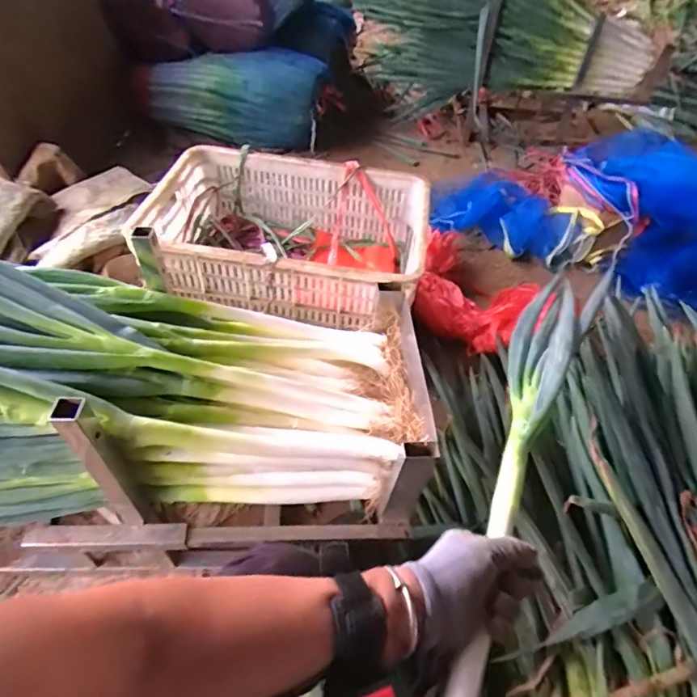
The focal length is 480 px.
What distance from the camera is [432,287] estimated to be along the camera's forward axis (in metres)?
1.130

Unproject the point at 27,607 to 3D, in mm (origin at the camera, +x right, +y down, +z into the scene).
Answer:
(-161, 130, 243)

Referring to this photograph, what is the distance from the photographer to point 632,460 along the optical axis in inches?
27.31

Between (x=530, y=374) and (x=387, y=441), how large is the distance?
20.2cm

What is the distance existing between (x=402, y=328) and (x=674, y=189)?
0.849 m

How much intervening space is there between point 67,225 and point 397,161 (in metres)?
1.013

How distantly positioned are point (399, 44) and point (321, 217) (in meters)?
1.077

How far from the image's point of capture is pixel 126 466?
0.579 meters

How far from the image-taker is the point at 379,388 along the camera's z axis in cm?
68.3

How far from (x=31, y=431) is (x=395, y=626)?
41.1 centimetres

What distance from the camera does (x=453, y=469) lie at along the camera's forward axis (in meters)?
0.929

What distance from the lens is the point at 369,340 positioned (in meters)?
0.742

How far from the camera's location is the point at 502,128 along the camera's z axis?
6.090 feet

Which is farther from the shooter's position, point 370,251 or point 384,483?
point 370,251

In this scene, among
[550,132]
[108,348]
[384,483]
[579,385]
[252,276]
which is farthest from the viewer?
[550,132]

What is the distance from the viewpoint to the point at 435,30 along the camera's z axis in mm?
1481

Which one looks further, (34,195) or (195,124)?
(195,124)

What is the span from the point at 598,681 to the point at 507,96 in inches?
78.87

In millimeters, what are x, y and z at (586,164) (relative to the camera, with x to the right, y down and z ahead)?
(595, -460, 1209)

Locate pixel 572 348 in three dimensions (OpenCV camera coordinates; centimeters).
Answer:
(29.1, -0.1, 63.0)

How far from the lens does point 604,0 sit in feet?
6.754

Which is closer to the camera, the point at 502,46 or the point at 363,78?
the point at 502,46

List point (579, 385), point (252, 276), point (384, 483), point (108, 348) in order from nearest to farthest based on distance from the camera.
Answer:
point (108, 348)
point (384, 483)
point (579, 385)
point (252, 276)
